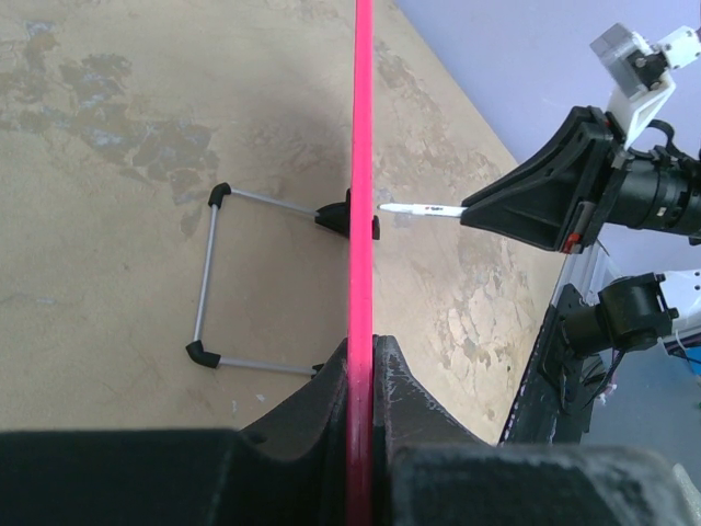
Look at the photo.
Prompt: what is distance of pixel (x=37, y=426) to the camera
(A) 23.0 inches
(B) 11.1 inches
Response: B

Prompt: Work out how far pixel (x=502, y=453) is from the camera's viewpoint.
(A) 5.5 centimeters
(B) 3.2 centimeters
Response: B

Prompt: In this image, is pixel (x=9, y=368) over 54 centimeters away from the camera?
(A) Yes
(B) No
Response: B

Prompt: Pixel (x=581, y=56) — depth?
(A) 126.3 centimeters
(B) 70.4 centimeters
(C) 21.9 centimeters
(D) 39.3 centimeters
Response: B

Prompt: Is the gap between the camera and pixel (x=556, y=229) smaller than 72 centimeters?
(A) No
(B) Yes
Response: B

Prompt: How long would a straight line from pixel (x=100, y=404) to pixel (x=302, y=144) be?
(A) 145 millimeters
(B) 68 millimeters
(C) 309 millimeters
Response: C

